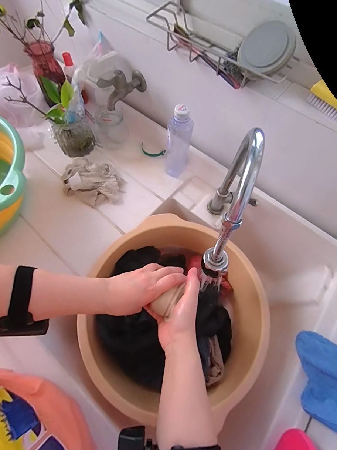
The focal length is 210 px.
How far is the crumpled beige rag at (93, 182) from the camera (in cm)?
53.0
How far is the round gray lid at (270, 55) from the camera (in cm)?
32.9
